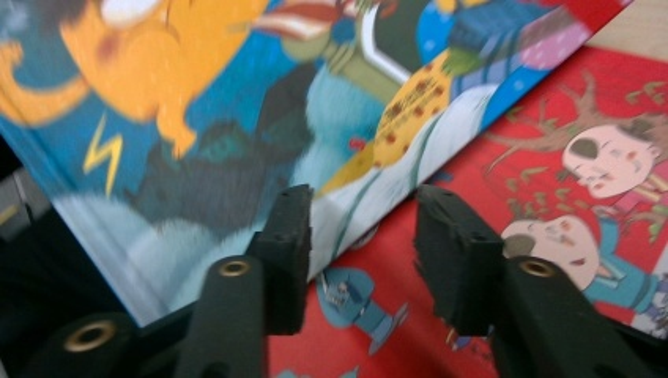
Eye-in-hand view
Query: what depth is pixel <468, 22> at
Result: 126 millimetres.
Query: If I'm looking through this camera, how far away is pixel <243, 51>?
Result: 140 millimetres.
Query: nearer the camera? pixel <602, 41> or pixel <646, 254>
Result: Pixel <646, 254>.
